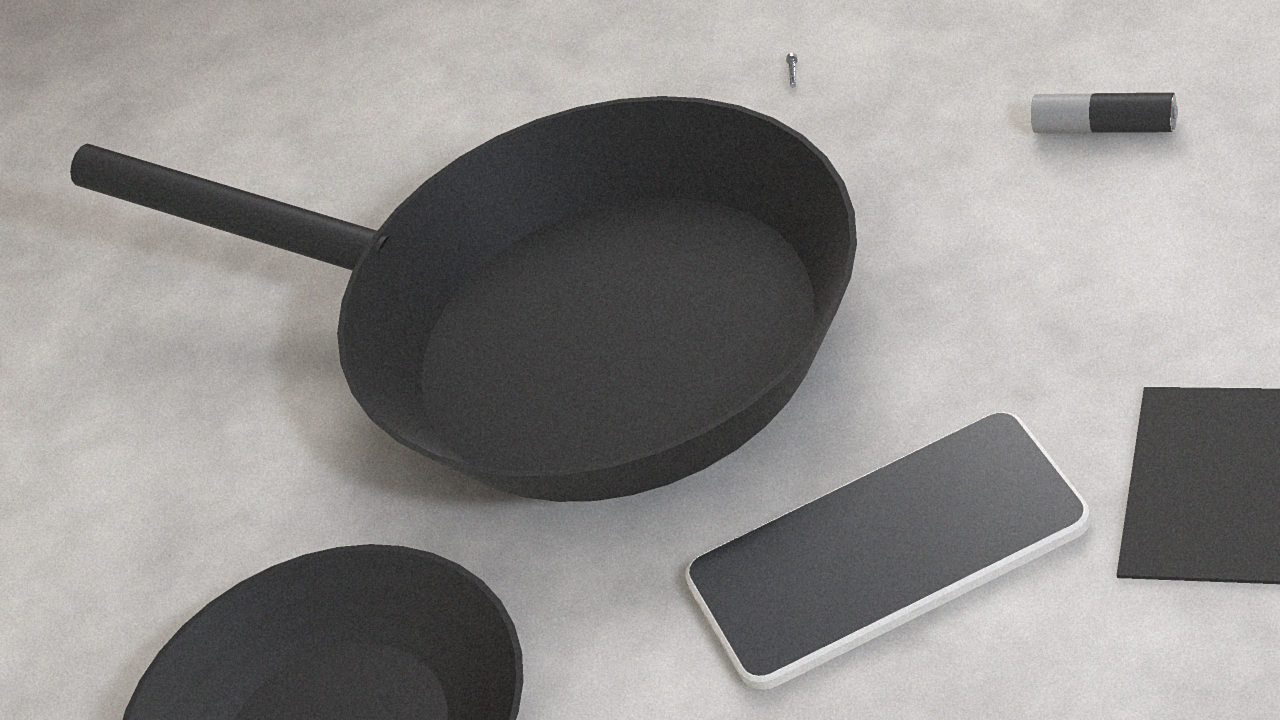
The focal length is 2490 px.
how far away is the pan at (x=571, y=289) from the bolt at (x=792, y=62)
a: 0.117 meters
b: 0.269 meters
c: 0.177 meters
c
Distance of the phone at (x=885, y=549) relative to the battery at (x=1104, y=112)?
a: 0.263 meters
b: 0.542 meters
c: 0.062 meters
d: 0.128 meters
a
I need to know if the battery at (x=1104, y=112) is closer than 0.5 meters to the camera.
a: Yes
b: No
b
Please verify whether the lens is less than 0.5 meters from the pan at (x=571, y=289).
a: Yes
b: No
b
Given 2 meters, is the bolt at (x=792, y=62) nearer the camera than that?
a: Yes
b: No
a
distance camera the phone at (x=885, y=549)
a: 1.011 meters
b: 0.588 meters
a
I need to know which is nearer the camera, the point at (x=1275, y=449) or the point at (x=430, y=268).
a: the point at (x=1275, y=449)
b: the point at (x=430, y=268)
a
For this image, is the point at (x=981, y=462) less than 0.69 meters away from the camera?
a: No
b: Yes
a
